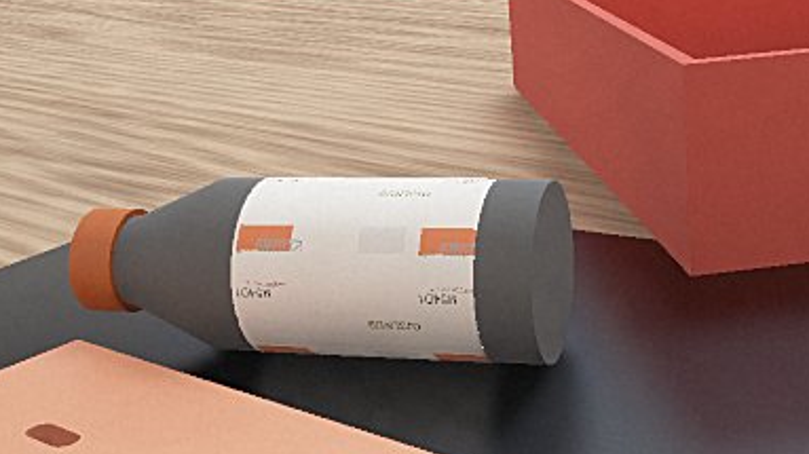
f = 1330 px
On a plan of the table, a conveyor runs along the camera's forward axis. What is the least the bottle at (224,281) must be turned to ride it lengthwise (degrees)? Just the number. 69
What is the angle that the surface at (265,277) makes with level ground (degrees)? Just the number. 79
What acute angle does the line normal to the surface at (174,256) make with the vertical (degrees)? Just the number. 69
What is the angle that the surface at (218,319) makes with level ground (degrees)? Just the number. 70
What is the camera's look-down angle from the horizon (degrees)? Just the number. 17
